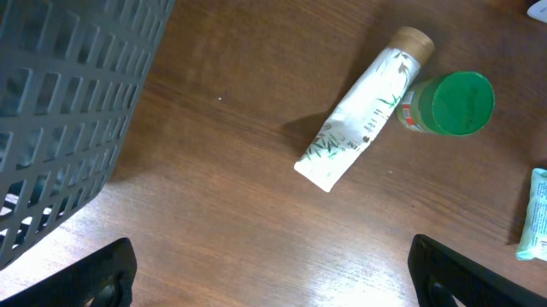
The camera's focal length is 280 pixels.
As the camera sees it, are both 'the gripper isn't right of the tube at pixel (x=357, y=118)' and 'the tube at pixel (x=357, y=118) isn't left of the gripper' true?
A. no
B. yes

B. yes

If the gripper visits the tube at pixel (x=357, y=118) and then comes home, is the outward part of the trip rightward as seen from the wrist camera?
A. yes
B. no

A. yes

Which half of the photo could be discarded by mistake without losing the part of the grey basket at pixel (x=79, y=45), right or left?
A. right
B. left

A. right

